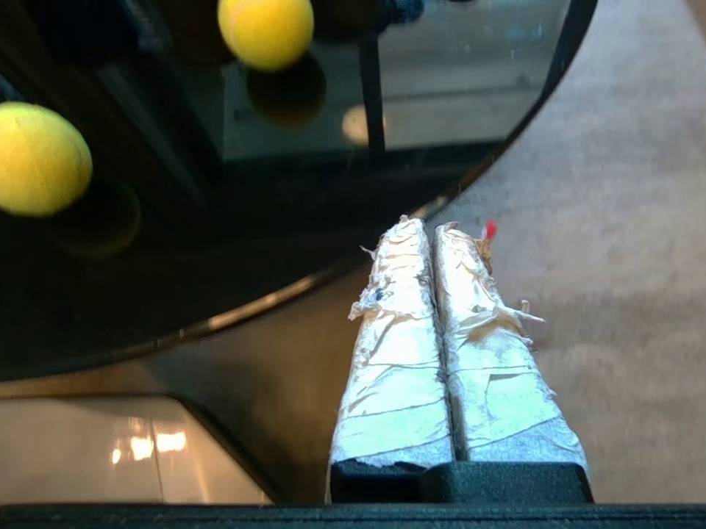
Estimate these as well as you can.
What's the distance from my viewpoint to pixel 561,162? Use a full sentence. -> The range from the camera to pixel 561,162 is 80.3 centimetres.
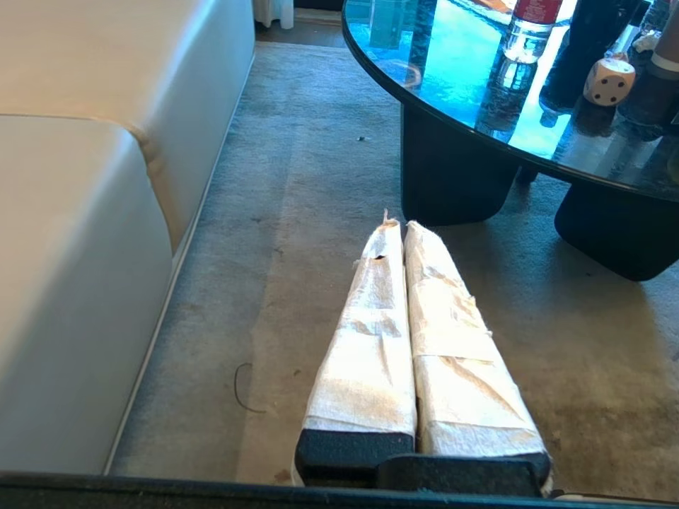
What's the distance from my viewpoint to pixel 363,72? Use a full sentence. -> The range from the camera to pixel 363,72 is 155.7 centimetres.
